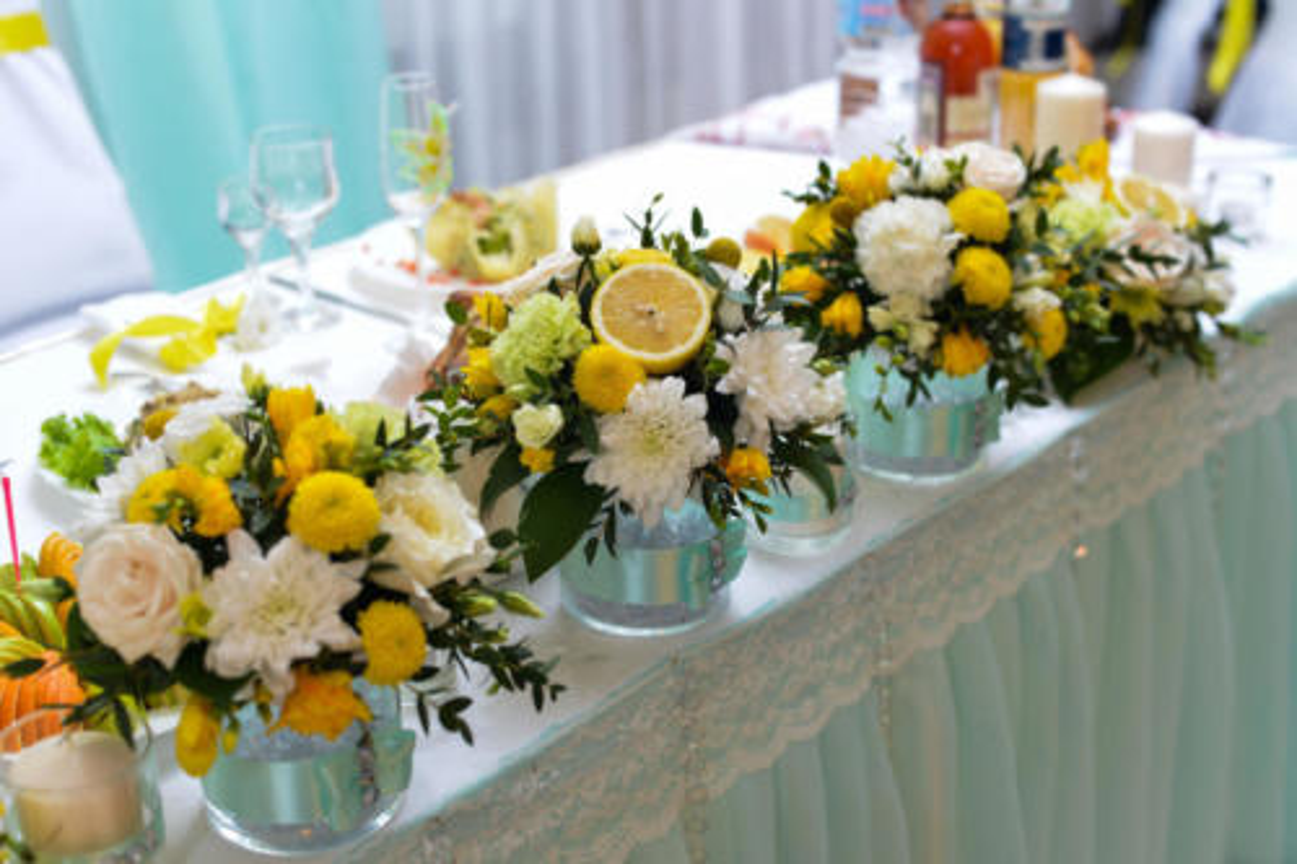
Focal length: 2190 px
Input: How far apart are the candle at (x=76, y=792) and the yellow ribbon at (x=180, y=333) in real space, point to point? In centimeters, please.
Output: 80 centimetres.
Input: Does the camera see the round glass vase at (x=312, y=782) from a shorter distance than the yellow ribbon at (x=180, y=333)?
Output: Yes.
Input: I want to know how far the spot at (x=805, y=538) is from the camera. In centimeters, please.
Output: 143 centimetres.
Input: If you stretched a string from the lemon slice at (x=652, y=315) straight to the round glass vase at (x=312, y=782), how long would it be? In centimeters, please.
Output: 33 centimetres.
